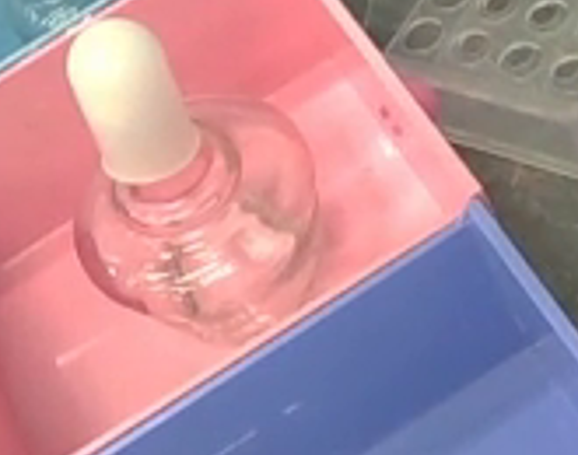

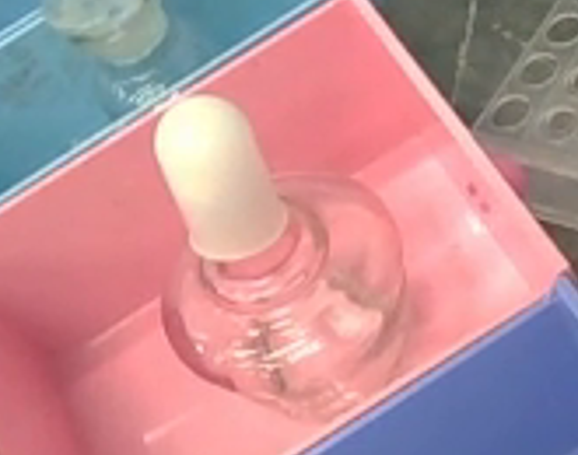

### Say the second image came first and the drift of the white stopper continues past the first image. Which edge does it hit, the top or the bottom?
the top

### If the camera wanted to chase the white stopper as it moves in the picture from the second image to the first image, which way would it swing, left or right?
left

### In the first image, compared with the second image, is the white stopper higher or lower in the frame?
higher

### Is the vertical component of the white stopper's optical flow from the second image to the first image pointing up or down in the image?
up

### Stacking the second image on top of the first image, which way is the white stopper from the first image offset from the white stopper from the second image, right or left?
left

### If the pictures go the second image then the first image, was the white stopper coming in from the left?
no

